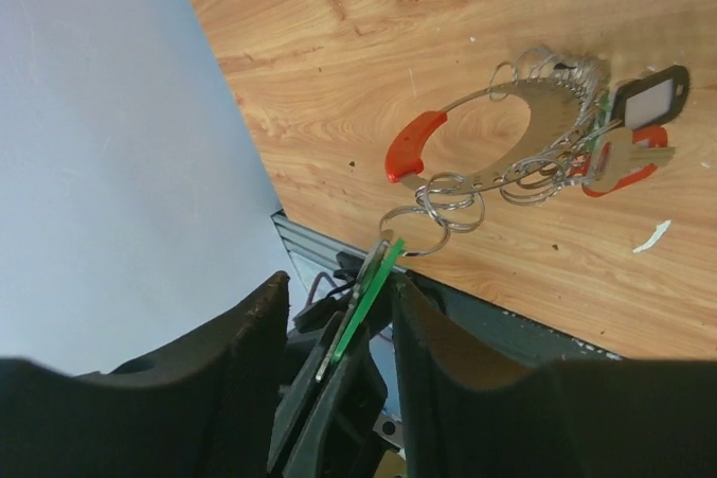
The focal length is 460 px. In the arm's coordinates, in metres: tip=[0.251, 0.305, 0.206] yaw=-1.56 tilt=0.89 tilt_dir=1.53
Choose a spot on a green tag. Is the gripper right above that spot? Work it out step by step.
Green tag: at (370, 289)
Spot straight below the gripper: (632, 87)
Offset right in the picture ~ 0.011 m (measured in the arm's xy plane; from this camera angle, the point appears left of the landing spot)
Offset up in the picture ~ 0.004 m
Picture right, in the arm's axes = (cos(yaw), sin(yaw)) = (cos(-1.56), sin(-1.56)) = (0.011, -1.000)
Picture up, in the arm's axes = (-sin(yaw), cos(yaw)) = (1.000, 0.011)
Move = offset right * picture right + offset up * picture up = 0.011 * (0.011, -1.000) + 0.004 * (1.000, 0.011) = (0.004, -0.011) m
New position = tip + move = (0.251, 0.305) + (0.004, -0.011) = (0.255, 0.294) m
Length of the move = sqrt(0.004**2 + (-0.011)**2) = 0.012 m
Lined up (within 0.02 m)? 0.012 < 0.02, so yes
